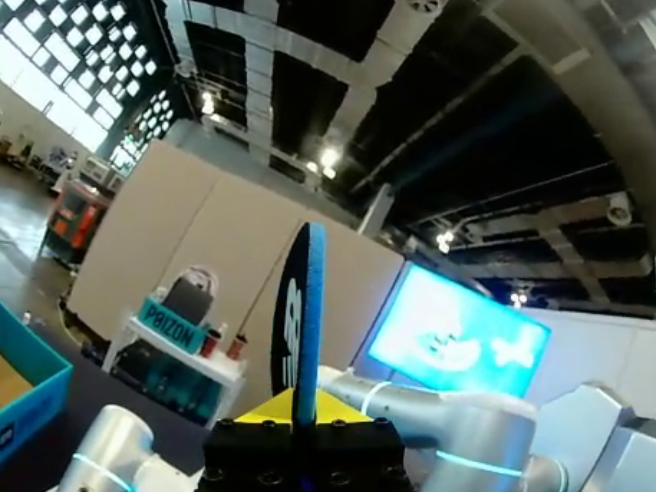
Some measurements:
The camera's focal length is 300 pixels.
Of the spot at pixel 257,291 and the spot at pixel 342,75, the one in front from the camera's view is the spot at pixel 257,291.
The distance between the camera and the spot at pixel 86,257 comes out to 204 cm.
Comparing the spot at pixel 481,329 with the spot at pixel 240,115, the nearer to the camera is the spot at pixel 481,329.
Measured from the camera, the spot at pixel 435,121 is 491 cm away.
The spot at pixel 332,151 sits 701 cm from the camera.
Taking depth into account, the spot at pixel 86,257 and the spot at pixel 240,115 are 642 cm apart.
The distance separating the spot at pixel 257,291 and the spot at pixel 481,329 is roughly 151 cm.
